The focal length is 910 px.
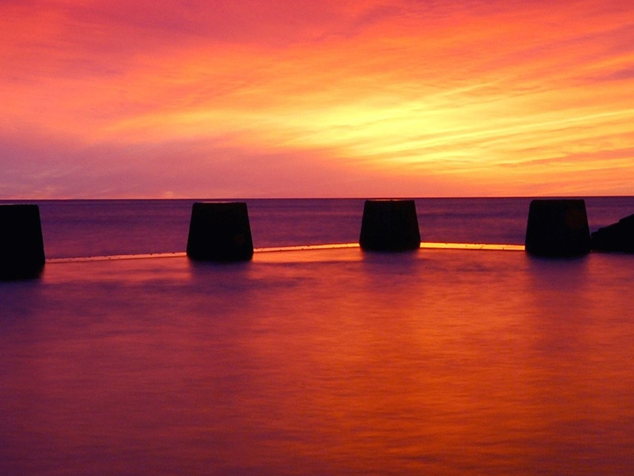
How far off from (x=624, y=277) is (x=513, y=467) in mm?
11088

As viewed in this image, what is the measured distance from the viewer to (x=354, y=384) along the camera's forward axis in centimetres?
618

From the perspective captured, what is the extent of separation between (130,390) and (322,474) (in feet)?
7.07

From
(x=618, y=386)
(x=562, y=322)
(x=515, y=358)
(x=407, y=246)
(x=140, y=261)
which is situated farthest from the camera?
(x=407, y=246)

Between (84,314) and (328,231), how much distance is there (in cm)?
6514

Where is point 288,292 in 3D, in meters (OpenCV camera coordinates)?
(-0.39, 0.72, 12.18)

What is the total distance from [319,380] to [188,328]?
2.76 meters

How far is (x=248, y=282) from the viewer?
13590 mm

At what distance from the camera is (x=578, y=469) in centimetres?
422

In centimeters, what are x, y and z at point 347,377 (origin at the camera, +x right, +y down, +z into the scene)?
(21, 96, 641)

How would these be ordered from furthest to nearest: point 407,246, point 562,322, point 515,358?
point 407,246 > point 562,322 > point 515,358

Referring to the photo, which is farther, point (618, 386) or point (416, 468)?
point (618, 386)

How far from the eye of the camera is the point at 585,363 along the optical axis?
702cm

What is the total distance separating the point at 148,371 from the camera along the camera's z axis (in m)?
6.56

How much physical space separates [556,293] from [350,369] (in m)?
6.30

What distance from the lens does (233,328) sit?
8800 millimetres

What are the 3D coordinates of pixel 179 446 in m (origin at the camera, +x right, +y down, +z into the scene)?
(-0.68, 1.02, 4.54)

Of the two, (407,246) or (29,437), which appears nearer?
(29,437)

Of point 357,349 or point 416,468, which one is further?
point 357,349

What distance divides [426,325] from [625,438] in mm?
4382

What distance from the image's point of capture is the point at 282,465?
424 cm

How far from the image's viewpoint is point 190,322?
30.0 feet

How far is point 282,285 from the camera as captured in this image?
13.2 m
